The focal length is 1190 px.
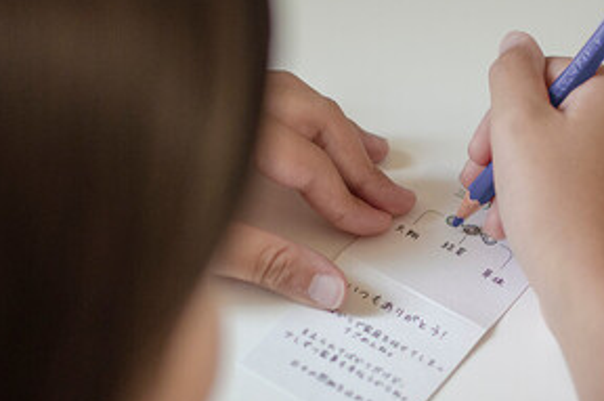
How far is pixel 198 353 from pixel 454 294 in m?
0.21

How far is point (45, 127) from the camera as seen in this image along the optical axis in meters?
0.27

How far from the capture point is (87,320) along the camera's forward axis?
0.99ft

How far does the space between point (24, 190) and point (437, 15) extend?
1.62ft

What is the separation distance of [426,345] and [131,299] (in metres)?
0.28

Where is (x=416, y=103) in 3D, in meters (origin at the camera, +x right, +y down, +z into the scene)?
(0.07, -0.06, 0.69)

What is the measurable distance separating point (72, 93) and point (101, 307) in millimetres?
58

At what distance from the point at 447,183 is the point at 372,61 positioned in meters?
0.10

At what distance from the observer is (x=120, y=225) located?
29 cm

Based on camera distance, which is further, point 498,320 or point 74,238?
point 498,320

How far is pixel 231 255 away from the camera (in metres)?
0.57

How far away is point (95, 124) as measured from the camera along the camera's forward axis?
0.92 ft

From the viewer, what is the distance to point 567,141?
23.0 inches

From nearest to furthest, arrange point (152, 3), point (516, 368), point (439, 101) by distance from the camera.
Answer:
point (152, 3) → point (516, 368) → point (439, 101)

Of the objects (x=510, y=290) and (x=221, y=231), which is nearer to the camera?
(x=221, y=231)

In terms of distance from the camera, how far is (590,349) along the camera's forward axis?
20.8 inches

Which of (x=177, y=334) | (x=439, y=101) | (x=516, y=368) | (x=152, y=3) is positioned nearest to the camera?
(x=152, y=3)

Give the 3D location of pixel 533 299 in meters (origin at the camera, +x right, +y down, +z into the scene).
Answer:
(0.11, 0.05, 0.58)

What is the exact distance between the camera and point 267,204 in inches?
25.3

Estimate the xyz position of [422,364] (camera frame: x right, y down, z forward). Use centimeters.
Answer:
(6, 8, 56)

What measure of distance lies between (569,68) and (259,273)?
191 mm

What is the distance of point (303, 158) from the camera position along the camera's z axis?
61 cm
